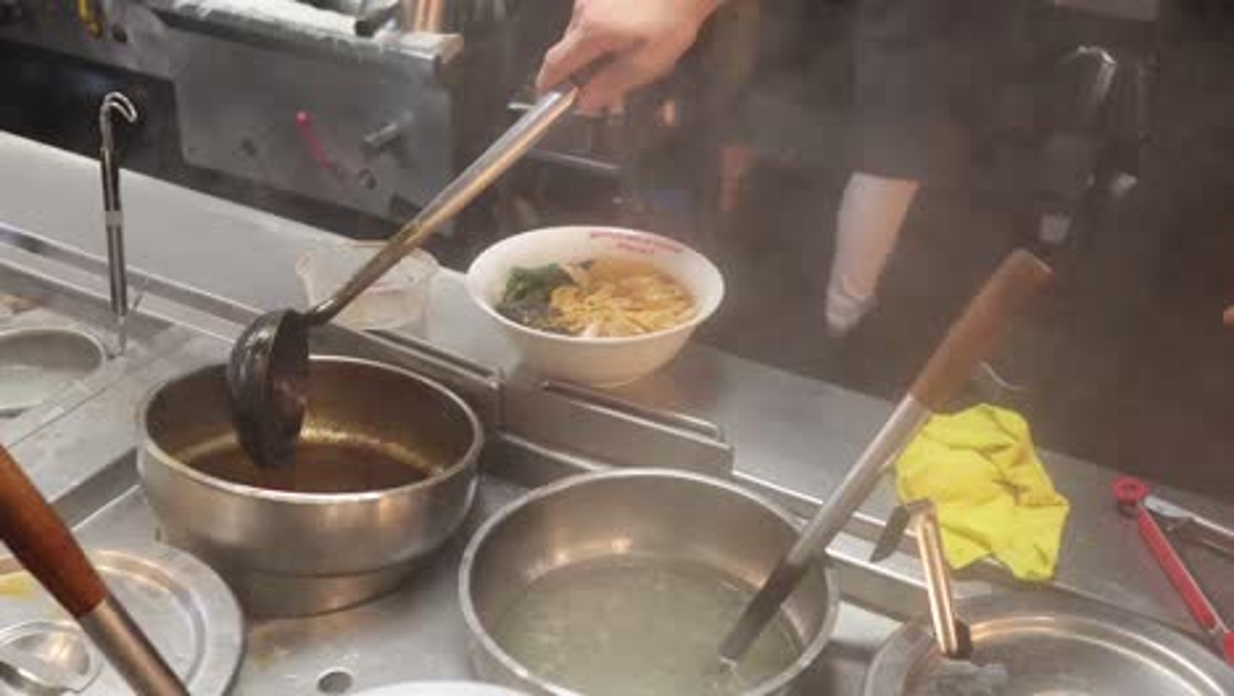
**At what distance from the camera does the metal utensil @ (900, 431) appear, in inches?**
It's roughly 48.4 in from the lens.

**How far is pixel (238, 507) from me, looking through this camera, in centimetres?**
Maybe 129.6 cm.

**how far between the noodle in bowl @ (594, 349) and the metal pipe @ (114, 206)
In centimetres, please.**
approx 42.1 cm

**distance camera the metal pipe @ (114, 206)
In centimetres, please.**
153.8 cm, roughly.

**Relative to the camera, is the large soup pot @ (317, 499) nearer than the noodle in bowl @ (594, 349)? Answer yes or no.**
yes

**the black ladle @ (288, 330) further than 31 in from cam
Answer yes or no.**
yes

